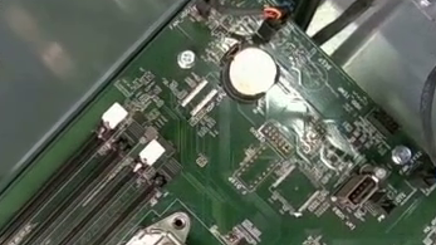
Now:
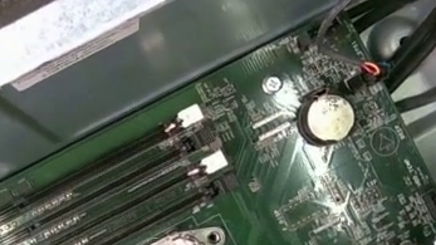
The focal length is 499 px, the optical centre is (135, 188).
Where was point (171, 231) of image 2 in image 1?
[136, 231]
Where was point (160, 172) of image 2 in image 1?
[107, 178]
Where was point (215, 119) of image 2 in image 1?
[144, 110]
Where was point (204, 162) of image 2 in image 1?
[142, 155]
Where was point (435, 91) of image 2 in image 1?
[348, 12]
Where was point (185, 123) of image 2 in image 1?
[112, 124]
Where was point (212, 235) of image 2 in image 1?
[177, 221]
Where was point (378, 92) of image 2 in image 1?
[291, 32]
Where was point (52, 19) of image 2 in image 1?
out of view
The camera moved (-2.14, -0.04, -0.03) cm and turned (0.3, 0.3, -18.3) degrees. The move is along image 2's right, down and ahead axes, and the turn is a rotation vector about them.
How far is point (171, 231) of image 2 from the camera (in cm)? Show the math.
Match in image 1: (136, 231)
Lens distortion: small
With the camera's turn undone = (136, 231) rotated by (-0.3, -0.3, 18.3) degrees = (119, 231)
Shift in x = 119 - 171 = -52 px
Pixels from centre = 119 - 135 = -16 px
Depth = (focal length · move right - pixels from centre · move ahead) / shift = (499 · (-2.14) - (-16) · (-0.03)) / (-52) = (-1067.86 - 0.48) / (-52) = -1068.34 / (-52) = 20.5 cm
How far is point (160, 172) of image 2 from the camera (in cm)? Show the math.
Match in image 1: (107, 178)
Lens distortion: small
With the camera's turn undone = (107, 178) rotated by (-0.3, -0.3, 18.3) degrees = (109, 172)
Shift in x = 109 - 160 = -51 px
Pixels from centre = 109 - 135 = -26 px
Depth = (focal length · move right - pixels from centre · move ahead) / shift = (499 · (-2.14) - (-26) · (-0.03)) / (-51) = (-1067.86 - 0.78) / (-51) = -1068.64 / (-51) = 21.0 cm
